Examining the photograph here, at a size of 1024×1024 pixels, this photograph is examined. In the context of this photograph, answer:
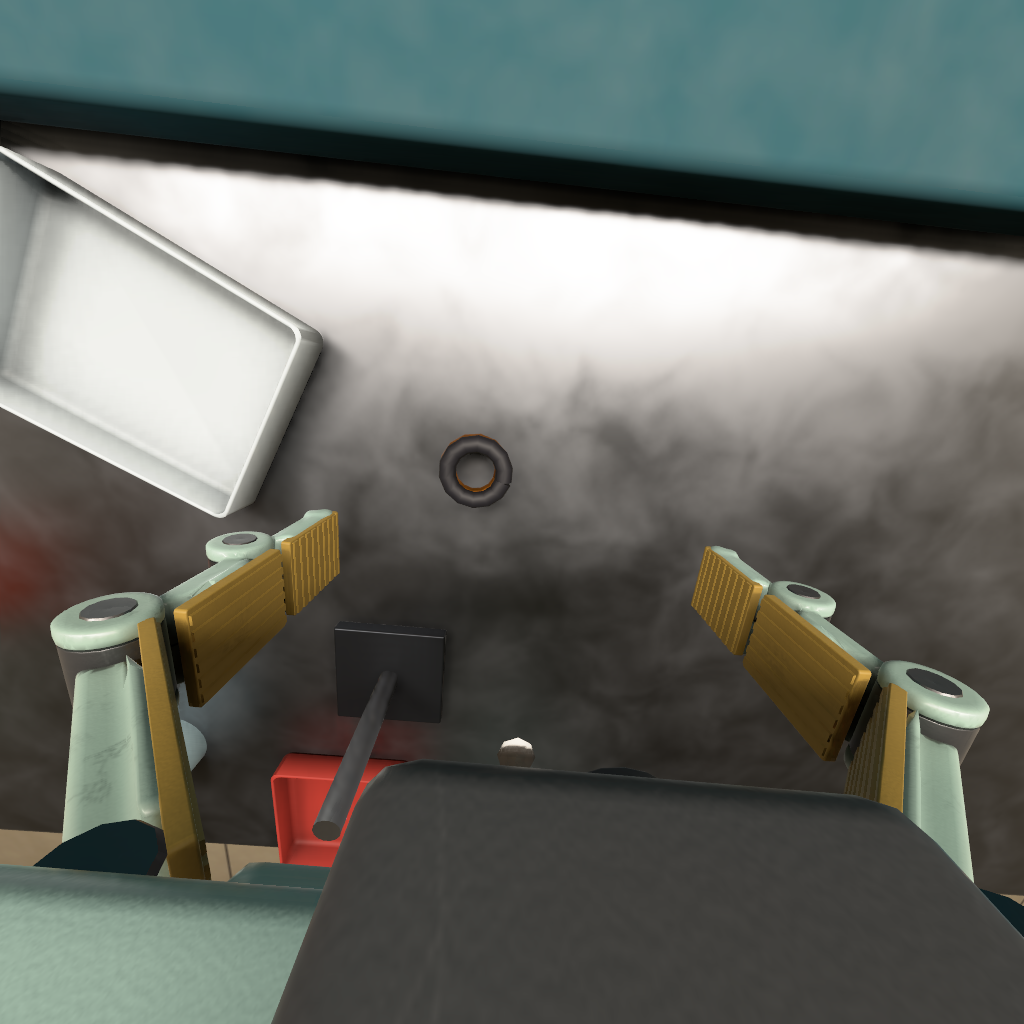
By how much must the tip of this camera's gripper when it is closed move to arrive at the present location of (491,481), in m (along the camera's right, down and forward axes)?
(-0.019, -0.045, 0.095)

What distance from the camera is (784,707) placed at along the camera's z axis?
138 mm

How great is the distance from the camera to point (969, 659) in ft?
1.169

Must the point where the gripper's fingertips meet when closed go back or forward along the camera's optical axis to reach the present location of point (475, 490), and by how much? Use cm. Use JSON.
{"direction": "forward", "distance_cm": 9.6}

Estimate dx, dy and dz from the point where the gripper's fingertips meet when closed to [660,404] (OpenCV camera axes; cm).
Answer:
(10.1, -9.8, 8.6)

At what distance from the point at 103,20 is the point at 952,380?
1.723 feet

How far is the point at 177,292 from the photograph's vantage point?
0.265 m

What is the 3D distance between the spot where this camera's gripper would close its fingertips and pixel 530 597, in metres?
0.142

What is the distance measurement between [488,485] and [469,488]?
0.014 m

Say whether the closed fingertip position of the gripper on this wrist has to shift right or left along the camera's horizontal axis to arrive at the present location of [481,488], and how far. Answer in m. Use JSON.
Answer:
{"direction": "left", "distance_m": 0.026}

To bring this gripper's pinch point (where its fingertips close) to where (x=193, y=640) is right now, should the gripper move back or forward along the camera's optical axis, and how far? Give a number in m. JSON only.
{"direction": "back", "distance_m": 0.091}

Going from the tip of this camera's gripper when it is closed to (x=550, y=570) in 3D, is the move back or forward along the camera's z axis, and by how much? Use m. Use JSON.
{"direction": "forward", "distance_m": 0.126}

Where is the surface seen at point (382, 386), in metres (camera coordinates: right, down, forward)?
(-0.090, -0.087, 0.287)

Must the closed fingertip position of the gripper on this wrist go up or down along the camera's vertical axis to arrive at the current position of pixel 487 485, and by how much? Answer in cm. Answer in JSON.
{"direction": "up", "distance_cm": 4.2}

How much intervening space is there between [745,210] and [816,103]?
0.174ft

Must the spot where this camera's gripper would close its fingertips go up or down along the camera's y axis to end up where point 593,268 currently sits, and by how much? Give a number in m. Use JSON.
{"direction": "up", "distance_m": 0.179}

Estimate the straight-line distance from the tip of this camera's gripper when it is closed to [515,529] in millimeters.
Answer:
116

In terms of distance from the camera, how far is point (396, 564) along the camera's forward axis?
1.077 feet

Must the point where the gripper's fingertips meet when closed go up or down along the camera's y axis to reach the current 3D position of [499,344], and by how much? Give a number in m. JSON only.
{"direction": "up", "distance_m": 0.136}

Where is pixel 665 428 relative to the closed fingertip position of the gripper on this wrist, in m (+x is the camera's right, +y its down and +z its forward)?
(0.106, -0.083, 0.092)
